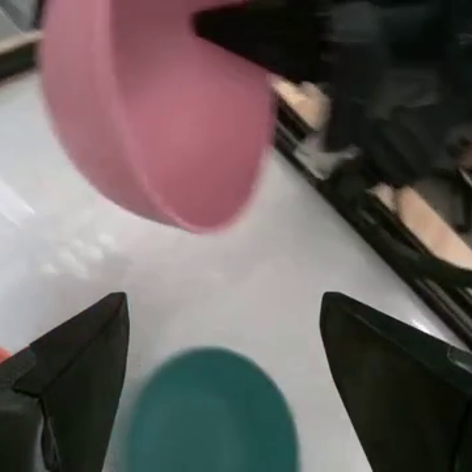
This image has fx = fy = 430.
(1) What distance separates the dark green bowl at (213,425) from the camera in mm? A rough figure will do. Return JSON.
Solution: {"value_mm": 381}
